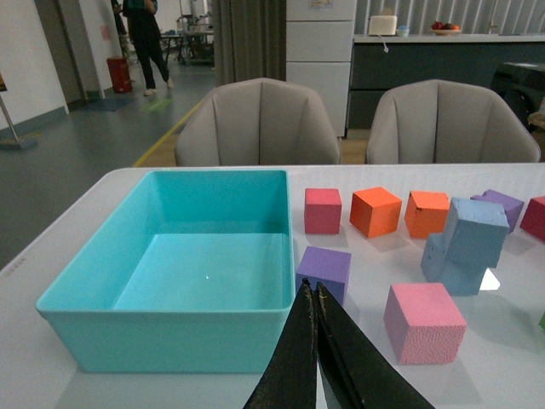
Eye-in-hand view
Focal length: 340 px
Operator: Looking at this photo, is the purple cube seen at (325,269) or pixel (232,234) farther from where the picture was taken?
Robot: pixel (232,234)
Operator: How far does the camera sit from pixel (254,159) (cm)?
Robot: 106.6 cm
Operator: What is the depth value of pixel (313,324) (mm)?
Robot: 79 mm
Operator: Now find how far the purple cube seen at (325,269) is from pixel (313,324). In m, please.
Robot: 0.335 m
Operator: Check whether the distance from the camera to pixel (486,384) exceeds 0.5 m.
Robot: no
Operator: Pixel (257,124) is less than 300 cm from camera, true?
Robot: yes
